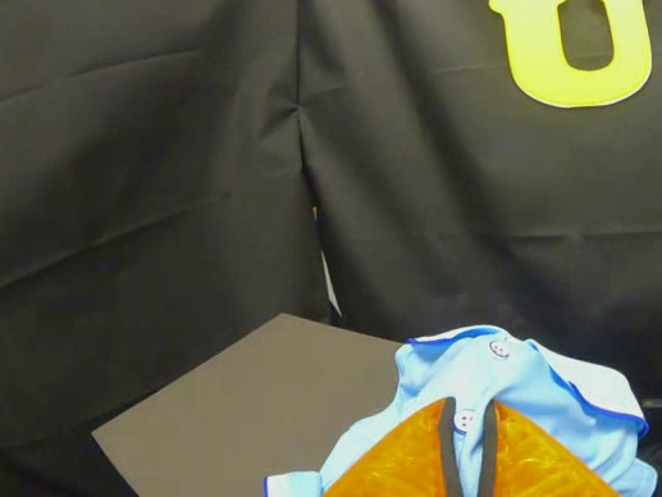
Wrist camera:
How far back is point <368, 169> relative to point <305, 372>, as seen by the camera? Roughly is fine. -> 22 in
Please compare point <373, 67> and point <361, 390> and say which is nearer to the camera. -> point <361, 390>
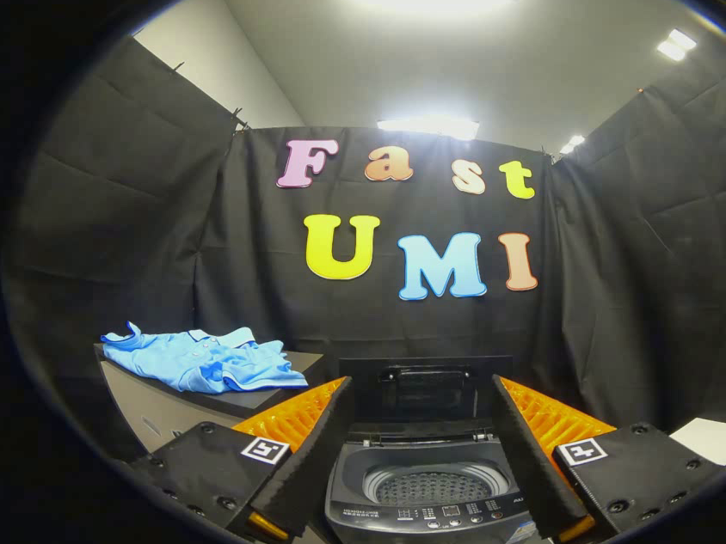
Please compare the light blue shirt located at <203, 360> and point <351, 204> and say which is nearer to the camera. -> the light blue shirt located at <203, 360>
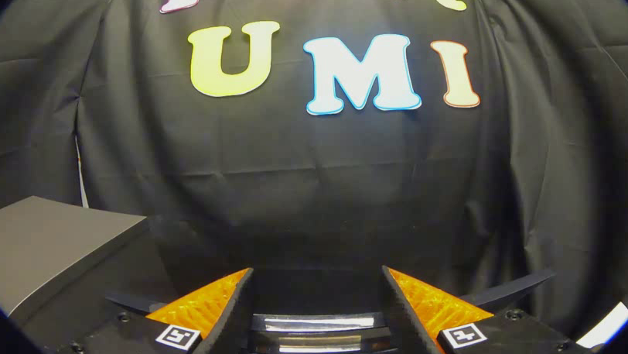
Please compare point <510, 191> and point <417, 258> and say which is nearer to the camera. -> point <510, 191>
